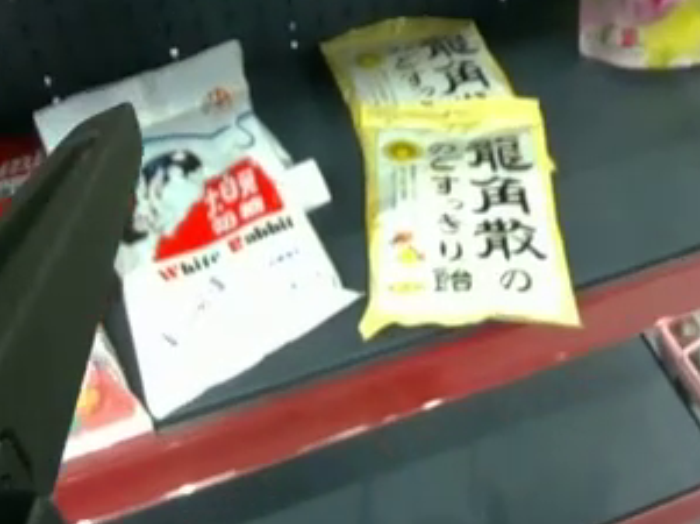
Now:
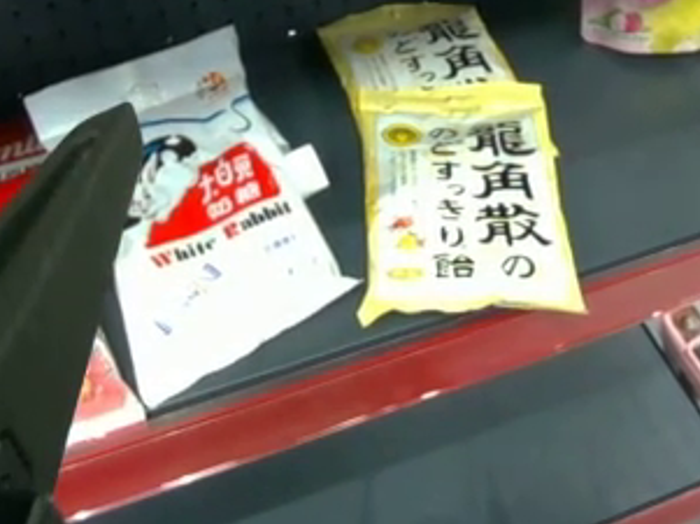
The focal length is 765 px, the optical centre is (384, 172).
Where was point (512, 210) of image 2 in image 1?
[510, 225]
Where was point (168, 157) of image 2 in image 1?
[174, 172]
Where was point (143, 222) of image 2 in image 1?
[150, 236]
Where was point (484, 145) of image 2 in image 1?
[483, 160]
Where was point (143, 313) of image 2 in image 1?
[150, 325]
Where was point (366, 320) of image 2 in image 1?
[367, 333]
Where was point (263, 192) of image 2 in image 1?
[267, 207]
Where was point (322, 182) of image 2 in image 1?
[324, 197]
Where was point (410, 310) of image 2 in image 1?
[410, 323]
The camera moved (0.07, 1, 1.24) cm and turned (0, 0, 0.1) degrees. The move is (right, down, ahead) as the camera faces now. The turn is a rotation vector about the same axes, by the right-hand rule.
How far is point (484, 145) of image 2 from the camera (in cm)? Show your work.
Same point in image 1: (483, 160)
Lens distortion: small
With the camera's turn undone = (483, 160) rotated by (0, 0, -0.1) degrees = (483, 160)
Parallax in y = 160 - 145 = 15 px
Pixels from centre = 160 - 172 = -12 px
Depth = (focal length × move down - pixels from centre × move ahead) / parallax = (765 × 1 - (-12) × 1.24) / 15 = (765 - (-14.88)) / 15 = 779.88 / 15 = 52.0 cm
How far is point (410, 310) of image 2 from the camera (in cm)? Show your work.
Same point in image 1: (410, 323)
Lens distortion: small
With the camera's turn undone = (410, 323) rotated by (0, 0, -0.1) degrees = (410, 323)
Parallax in y = 323 - 310 = 13 px
Pixels from centre = 323 - 172 = 151 px
Depth = (focal length × move down - pixels from centre × move ahead) / parallax = (765 × 1 - 151 × 1.24) / 13 = (765 - 187.24) / 13 = 577.76 / 13 = 44.4 cm
